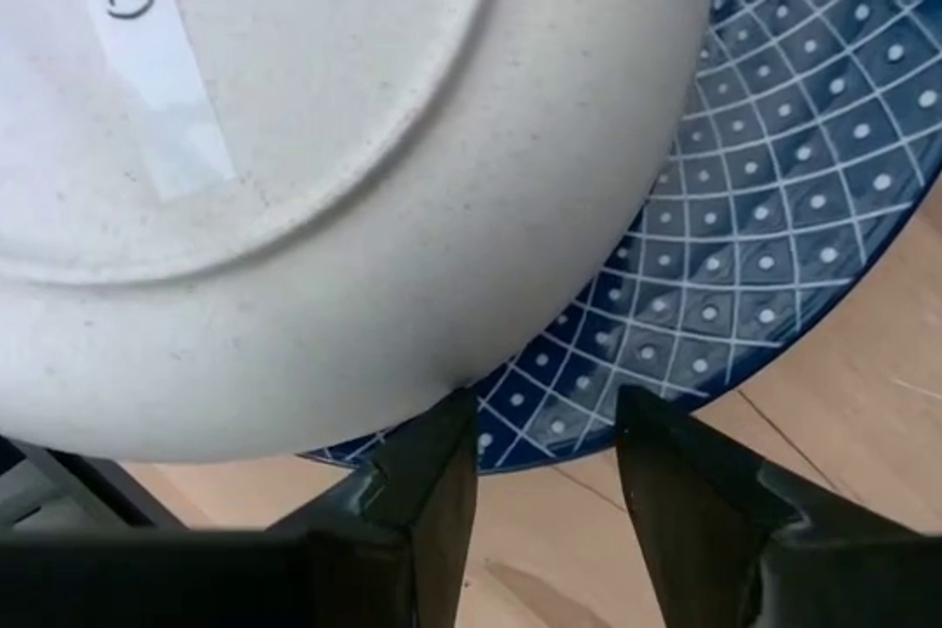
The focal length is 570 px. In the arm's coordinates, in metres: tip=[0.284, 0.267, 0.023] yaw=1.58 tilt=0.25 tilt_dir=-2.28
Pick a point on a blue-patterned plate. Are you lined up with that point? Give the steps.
Blue-patterned plate: pixel (841, 81)
Spot straight below the gripper: (560, 397)
Offset right in the picture: about 0.049 m
Offset up in the picture: about 0.061 m
Picture right, in the arm's axes = (cos(yaw), sin(yaw)) = (cos(1.58), sin(1.58)) = (-0.009, 1.000)
Picture up, in the arm's axes = (-sin(yaw), cos(yaw)) = (-1.000, -0.009)
Move = offset right * picture right + offset up * picture up = 0.049 * (-0.009, 1.000) + 0.061 * (-1.000, -0.009) = (-0.061, 0.048) m
Goal = tip + move = (0.284, 0.267) + (-0.061, 0.048) = (0.223, 0.315) m
Length of the move = sqrt((-0.061)^2 + 0.048^2) = 0.078 m
Lined up (within 0.02 m)? 0.078 >= 0.02, so no
